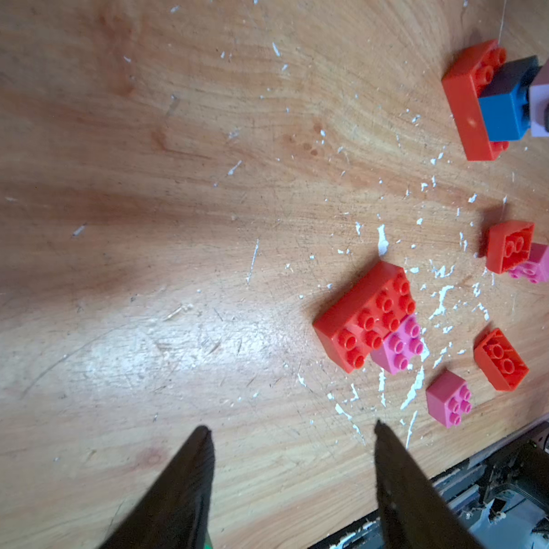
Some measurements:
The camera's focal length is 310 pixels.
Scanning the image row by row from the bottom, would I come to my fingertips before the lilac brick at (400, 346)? Yes.
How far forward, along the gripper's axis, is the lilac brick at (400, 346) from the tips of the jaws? The approach depth from the fingertips to the lilac brick at (400, 346) is about 95 mm.
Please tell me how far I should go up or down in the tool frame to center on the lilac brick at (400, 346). The gripper's vertical error to the lilac brick at (400, 346), expressed in its own frame, is 46 mm down.
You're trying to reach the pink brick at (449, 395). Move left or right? To center on the pink brick at (449, 395), the arm must translate right.
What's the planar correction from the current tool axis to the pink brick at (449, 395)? To center the pink brick at (449, 395) on the tool axis, the gripper moves 139 mm right and 125 mm down.
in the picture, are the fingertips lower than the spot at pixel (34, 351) Yes.
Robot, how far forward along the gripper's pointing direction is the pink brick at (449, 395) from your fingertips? Moving straight along its axis, the tool tip reaches the level of the pink brick at (449, 395) after 127 mm.
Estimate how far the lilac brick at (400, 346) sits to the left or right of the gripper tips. Compared with the fingertips, the lilac brick at (400, 346) sits off to the side by 73 mm right.
